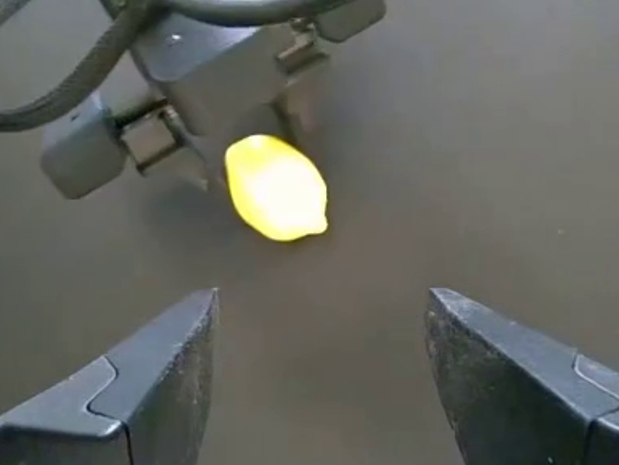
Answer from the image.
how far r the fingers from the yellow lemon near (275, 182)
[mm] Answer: 192 millimetres
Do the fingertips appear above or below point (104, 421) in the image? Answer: above
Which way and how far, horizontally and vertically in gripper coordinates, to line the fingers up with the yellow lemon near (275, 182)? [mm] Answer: left by 17 millimetres, then down by 23 millimetres
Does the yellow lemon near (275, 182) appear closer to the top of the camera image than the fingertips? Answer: yes
